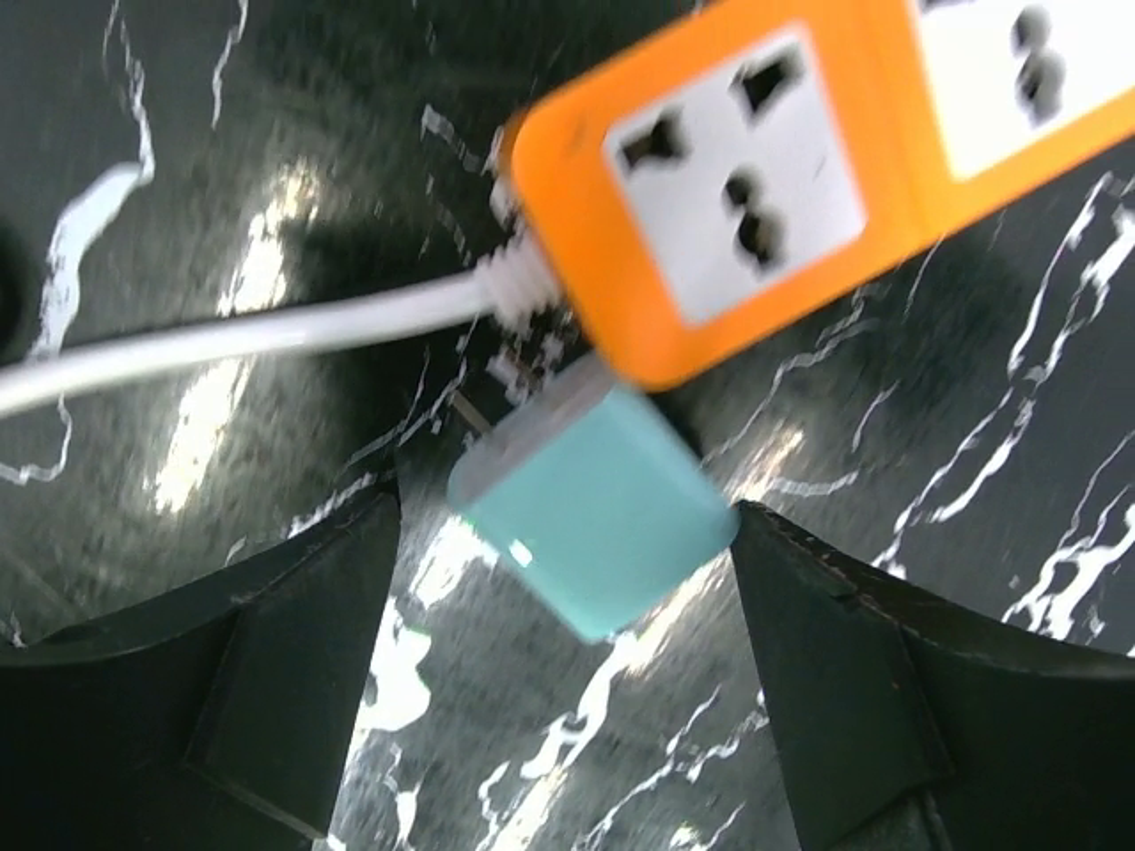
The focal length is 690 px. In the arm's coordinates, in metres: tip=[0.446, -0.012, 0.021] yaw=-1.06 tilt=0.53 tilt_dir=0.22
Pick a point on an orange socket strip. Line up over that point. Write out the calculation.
Orange socket strip: pixel (915, 181)
Going straight down, the gripper lands at: (561, 521)
Offset right in the image ~ 0.053 m
Offset up in the image ~ 0.070 m
Image right, in the arm's axes = (cos(yaw), sin(yaw)) = (cos(-1.06), sin(-1.06)) = (0.489, -0.872)
Image up, in the arm's axes = (-sin(yaw), cos(yaw)) = (0.872, 0.489)
Move = offset right * image right + offset up * image up = 0.053 * (0.489, -0.872) + 0.070 * (0.872, 0.489) = (0.087, -0.012) m
Target = tip + move = (0.446, -0.012) + (0.087, -0.012) = (0.533, -0.024) m
Distance to move = sqrt(0.087**2 + (-0.012)**2) = 0.088 m
Lined up to begin with (within 0.02 m)? 0.088 >= 0.02, so no
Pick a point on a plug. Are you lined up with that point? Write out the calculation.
Plug: pixel (593, 500)
Going straight down, the gripper lands at: (561, 521)
Offset right in the image ~ 0.003 m
Offset up in the image ~ 0.013 m
Image right, in the arm's axes = (cos(yaw), sin(yaw)) = (cos(-1.06), sin(-1.06)) = (0.489, -0.872)
Image up, in the arm's axes = (-sin(yaw), cos(yaw)) = (0.872, 0.489)
Move = offset right * image right + offset up * image up = 0.003 * (0.489, -0.872) + 0.013 * (0.872, 0.489) = (0.013, 0.004) m
Target = tip + move = (0.446, -0.012) + (0.013, 0.004) = (0.459, -0.008) m
Distance to move = sqrt(0.013**2 + 0.004**2) = 0.014 m
Lined up (within 0.02 m)? 0.014 < 0.02, so yes
